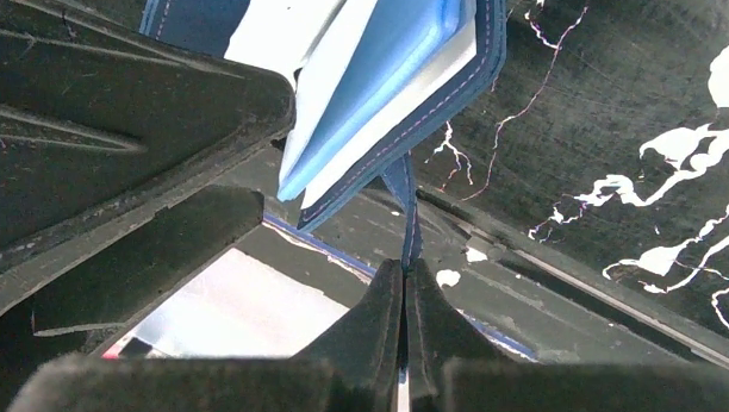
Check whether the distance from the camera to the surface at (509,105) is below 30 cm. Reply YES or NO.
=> YES.
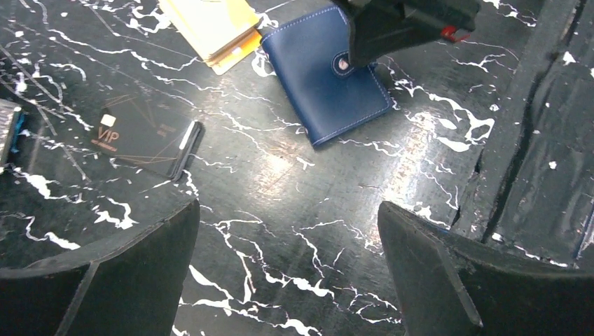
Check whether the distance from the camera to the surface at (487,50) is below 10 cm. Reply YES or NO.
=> NO.
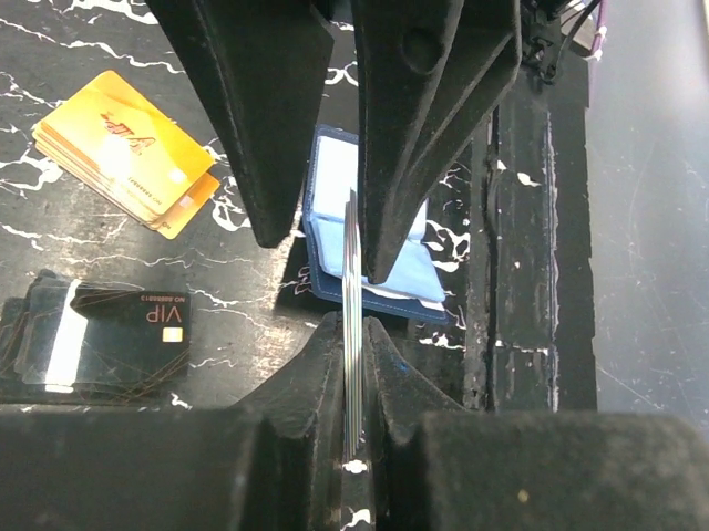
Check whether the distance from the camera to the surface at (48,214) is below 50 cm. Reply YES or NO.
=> YES.
